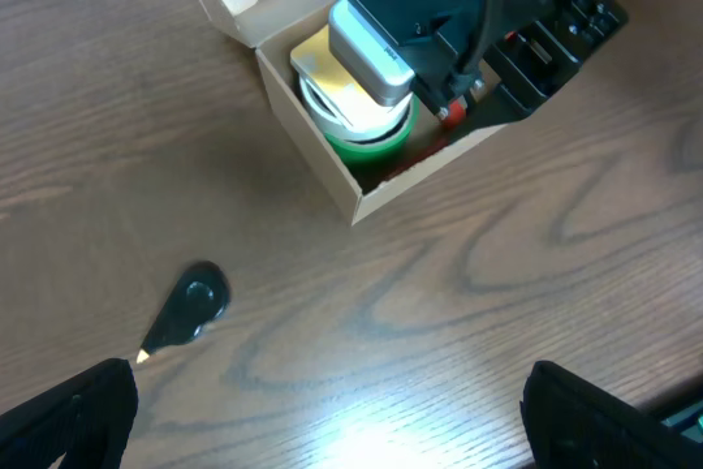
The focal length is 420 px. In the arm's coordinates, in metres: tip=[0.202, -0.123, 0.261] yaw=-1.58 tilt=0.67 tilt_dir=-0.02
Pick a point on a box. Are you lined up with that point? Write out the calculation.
Box: at (275, 24)
Where the gripper would land, going straight down: (319, 341)
Error right in the image: about -0.037 m
Error up in the image: about 0.230 m
Image right, in the arm's axes = (cos(yaw), sin(yaw)) = (cos(-1.58), sin(-1.58)) = (-0.009, -1.000)
Image up, in the arm's axes = (-sin(yaw), cos(yaw)) = (1.000, -0.009)
Move = error right * image right + error up * image up = -0.037 * (-0.009, -1.000) + 0.230 * (1.000, -0.009) = (0.230, 0.035) m
New position = tip + move = (0.202, -0.123) + (0.230, 0.035) = (0.432, -0.088) m
Distance to move = sqrt(0.230^2 + 0.035^2) = 0.233 m
Lined up (within 0.02 m)? 0.233 >= 0.02, so no
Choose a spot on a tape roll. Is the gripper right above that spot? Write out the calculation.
Tape roll: at (330, 124)
Where the gripper would land, going straight down: (319, 341)
Error right in the image: about 0.005 m
Error up in the image: about 0.158 m
Image right, in the arm's axes = (cos(yaw), sin(yaw)) = (cos(-1.58), sin(-1.58)) = (-0.009, -1.000)
Image up, in the arm's axes = (-sin(yaw), cos(yaw)) = (1.000, -0.009)
Move = error right * image right + error up * image up = 0.005 * (-0.009, -1.000) + 0.158 * (1.000, -0.009) = (0.158, -0.006) m
New position = tip + move = (0.202, -0.123) + (0.158, -0.006) = (0.360, -0.129) m
Distance to move = sqrt(0.158^2 + (-0.006)^2) = 0.158 m
Lined up (within 0.02 m)? 0.158 >= 0.02, so no
